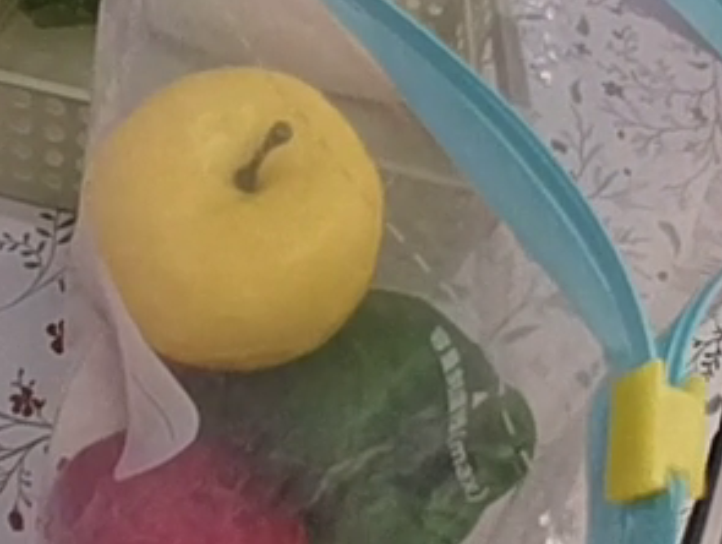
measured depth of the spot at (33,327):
33.5 cm
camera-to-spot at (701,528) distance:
36.4 cm
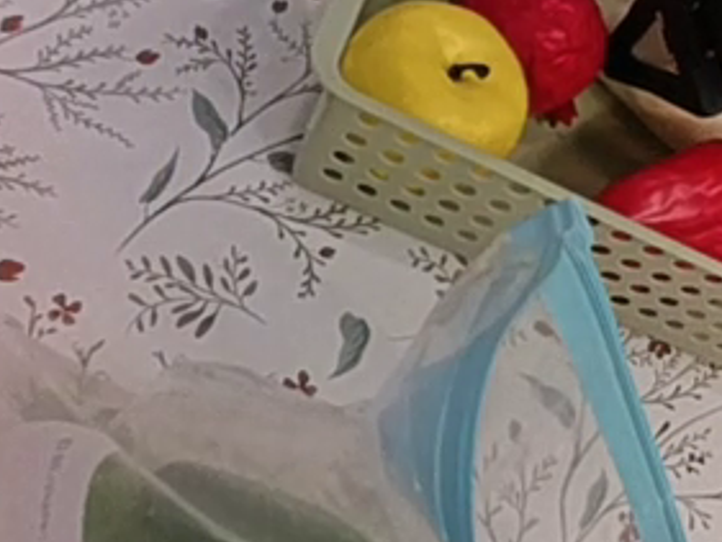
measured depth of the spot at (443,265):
37.1 cm
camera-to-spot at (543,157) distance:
39.9 cm
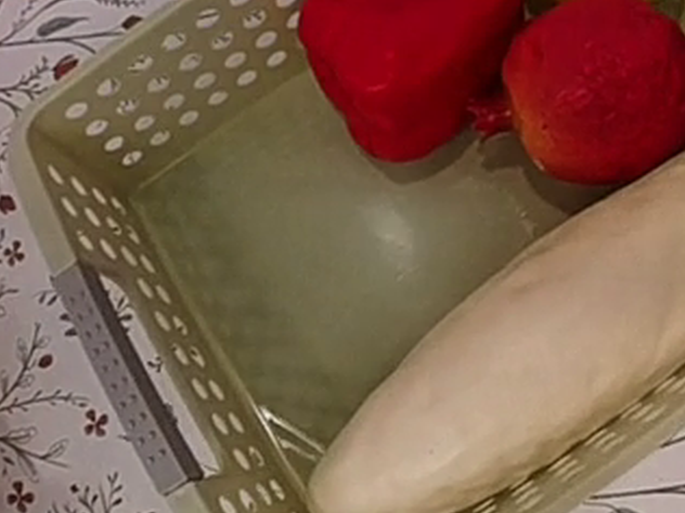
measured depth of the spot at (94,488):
30.0 cm
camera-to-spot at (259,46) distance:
28.6 cm
